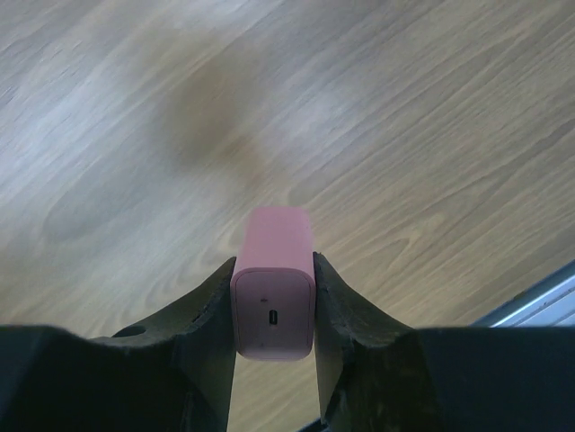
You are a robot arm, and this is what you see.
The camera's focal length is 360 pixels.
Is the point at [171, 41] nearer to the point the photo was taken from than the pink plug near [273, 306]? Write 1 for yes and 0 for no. 0
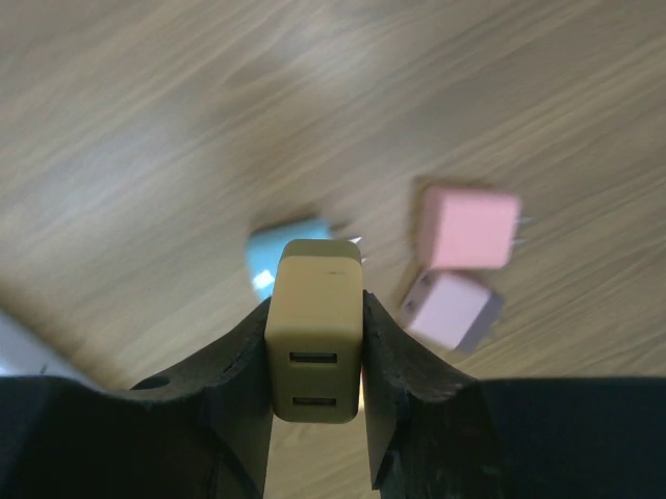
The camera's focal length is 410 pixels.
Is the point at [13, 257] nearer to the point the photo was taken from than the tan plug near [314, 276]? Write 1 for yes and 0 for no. 0
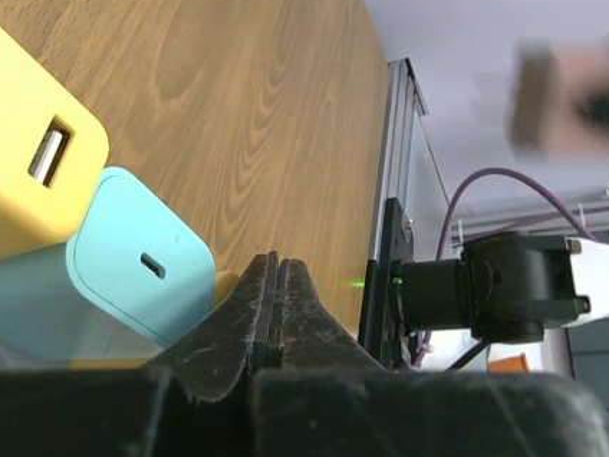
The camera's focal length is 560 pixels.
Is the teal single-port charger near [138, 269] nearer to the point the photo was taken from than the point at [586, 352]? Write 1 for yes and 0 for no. 1
